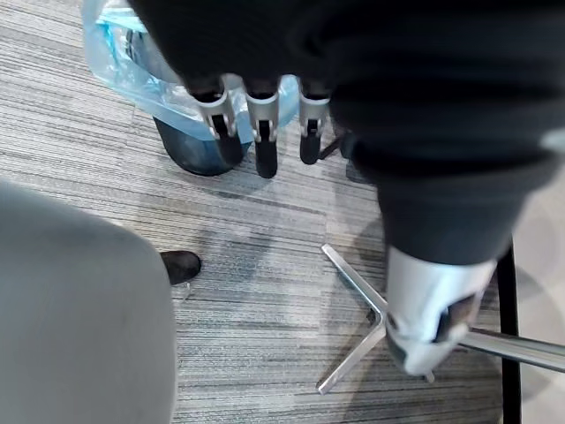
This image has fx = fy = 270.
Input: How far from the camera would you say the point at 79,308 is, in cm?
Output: I'd say 10.9 centimetres.
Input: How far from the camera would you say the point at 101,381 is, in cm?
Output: I'd say 11.1 centimetres.
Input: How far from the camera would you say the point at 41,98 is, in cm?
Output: I'd say 47.5 centimetres.
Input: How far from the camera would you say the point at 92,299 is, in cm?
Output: I'd say 11.6 centimetres.
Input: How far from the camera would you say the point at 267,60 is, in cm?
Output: I'd say 6.3 centimetres.
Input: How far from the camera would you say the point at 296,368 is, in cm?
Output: I'd say 55.9 centimetres.
